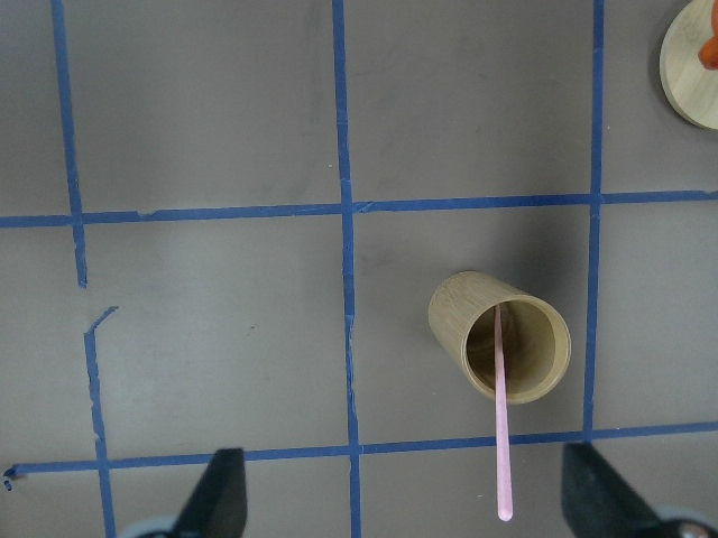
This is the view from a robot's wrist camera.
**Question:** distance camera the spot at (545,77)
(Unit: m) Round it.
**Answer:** The depth is 0.48 meters.

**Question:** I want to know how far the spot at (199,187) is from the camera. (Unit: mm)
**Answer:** Estimated at 474 millimeters.

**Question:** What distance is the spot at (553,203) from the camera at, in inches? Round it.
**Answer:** Looks like 20 inches.

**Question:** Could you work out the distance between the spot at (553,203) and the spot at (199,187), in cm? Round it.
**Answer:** It comes to 33 centimeters.

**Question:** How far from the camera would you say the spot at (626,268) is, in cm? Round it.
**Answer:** I'd say 51 centimeters.

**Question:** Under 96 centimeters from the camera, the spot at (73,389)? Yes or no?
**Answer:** yes

